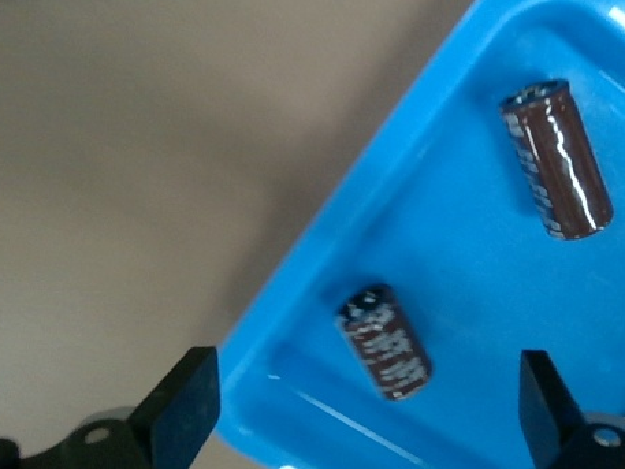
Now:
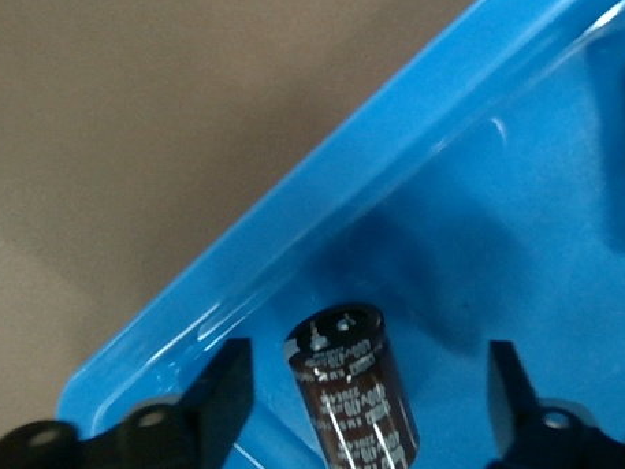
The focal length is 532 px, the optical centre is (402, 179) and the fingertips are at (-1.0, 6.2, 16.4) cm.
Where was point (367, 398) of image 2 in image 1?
[393, 338]
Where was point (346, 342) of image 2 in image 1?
[373, 307]
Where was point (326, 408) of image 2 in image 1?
[368, 350]
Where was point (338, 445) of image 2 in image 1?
[380, 372]
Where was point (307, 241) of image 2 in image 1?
[333, 254]
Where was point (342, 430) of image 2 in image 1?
[381, 361]
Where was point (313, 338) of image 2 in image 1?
[351, 310]
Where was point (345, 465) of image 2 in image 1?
[387, 384]
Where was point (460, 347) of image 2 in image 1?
[447, 298]
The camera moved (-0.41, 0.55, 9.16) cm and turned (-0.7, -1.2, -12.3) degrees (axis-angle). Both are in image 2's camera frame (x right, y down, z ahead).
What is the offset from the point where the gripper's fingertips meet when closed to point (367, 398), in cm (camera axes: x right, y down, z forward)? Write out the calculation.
Match in image 1: (393, 338)
Lens distortion: small
Corrected for the turn = (393, 338) rotated by (0.7, 1.2, 12.3) degrees = (371, 327)
Shift in y = 327 - 398 = -71 px
Pixels from centre = 327 - 179 = 148 px
Depth = (focal length × move down - pixels from centre × move ahead) / shift = (532 × 0.55 - 148 × 9.16) / (-71) = (292.6 - 1355.68) / (-71) = -1063.08 / (-71) = 15.0 cm
Right of the camera = (x - centre x) × depth / focal length = (367 - 402) × 15.0 / 532 = -1.0 cm
Down from the camera = (y - centre y) × depth / focal length = (398 - 179) × 15.0 / 532 = 6.2 cm
From the fingertips = (right, down, depth) - fingertips = (-1.0, 6.2, 15.0) - (-1.0, 6.2, 16.4) = (0.0, 0.0, -1.4) cm
Is that point where the fingertips would close? yes
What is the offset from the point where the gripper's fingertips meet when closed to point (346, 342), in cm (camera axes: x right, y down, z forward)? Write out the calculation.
Match in image 1: (373, 307)
Lens distortion: small
Corrected for the turn = (373, 307) rotated by (0.7, 1.2, 12.3) degrees = (358, 292)
Shift in y = 292 - 342 = -50 px
Pixels from centre = 292 - 179 = 113 px
Depth = (focal length × move down - pixels from centre × move ahead) / shift = (532 × 0.55 - 113 × 9.16) / (-50) = (292.6 - 1035.08) / (-50) = -742.48 / (-50) = 14.8 cm
Right of the camera = (x - centre x) × depth / focal length = (346 - 402) × 14.8 / 532 = -1.6 cm
Down from the camera = (y - centre y) × depth / focal length = (342 - 179) × 14.8 / 532 = 4.5 cm
From the fingertips = (right, down, depth) - fingertips = (-1.6, 4.5, 14.8) - (-1.0, 6.2, 16.4) = (-0.6, -1.7, -1.6) cm
Is that point where the fingertips would close? maybe
